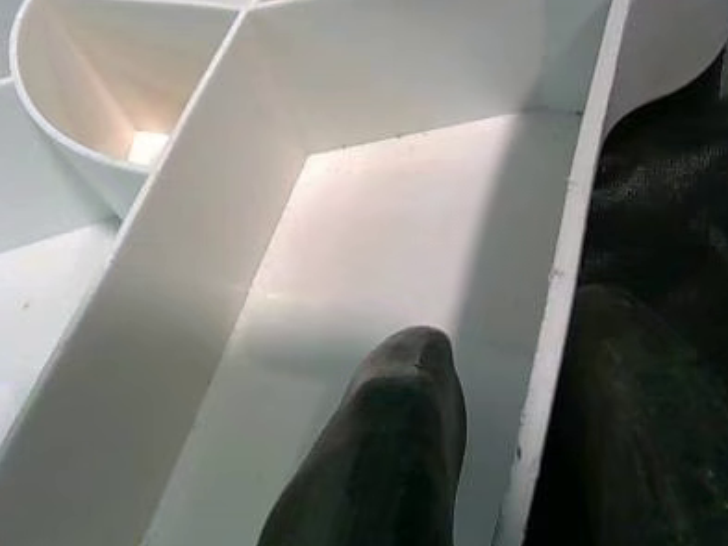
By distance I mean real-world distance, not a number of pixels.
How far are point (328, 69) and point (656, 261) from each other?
0.216 ft

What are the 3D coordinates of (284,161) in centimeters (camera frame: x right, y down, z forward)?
(-1.5, -2.1, 14.8)

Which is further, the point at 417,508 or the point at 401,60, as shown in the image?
the point at 401,60

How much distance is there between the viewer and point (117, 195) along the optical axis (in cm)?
13.4

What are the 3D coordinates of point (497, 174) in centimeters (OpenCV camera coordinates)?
(2.3, -1.7, 13.3)

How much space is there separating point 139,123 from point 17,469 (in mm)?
76

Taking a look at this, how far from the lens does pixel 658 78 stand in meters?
0.124

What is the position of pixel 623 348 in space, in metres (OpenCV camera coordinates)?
(0.026, 0.008, 0.074)

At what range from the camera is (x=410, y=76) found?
5.28 inches

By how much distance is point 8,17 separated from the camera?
151mm

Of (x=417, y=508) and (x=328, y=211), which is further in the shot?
(x=328, y=211)

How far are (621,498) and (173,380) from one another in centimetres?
7.9

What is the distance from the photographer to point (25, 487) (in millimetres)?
100

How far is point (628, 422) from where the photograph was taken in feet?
0.217

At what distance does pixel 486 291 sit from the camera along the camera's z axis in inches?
4.76

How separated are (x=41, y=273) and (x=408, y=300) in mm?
75

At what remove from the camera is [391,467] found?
67 millimetres

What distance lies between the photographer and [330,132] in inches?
5.75

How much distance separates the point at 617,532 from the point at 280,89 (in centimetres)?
10.1

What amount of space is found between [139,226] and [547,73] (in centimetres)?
7.2
